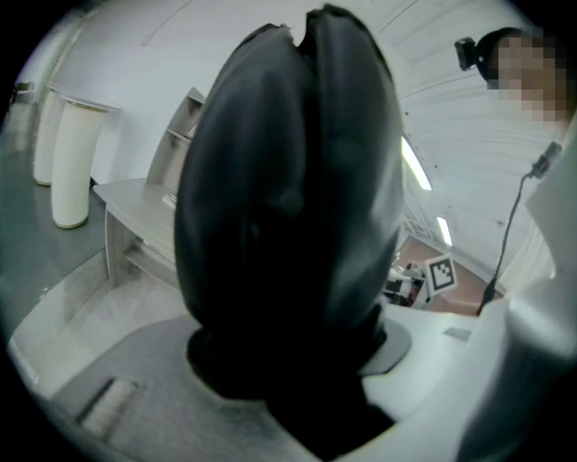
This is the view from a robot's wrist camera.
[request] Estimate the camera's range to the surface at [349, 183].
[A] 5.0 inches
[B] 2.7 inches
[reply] B
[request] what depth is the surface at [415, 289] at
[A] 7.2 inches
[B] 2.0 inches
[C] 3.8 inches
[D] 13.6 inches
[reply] A
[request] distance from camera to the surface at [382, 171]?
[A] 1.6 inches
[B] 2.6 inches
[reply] B
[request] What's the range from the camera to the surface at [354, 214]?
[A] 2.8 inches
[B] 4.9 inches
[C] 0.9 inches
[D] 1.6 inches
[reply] A
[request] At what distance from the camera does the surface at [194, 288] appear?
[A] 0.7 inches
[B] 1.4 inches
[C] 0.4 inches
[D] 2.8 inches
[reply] D
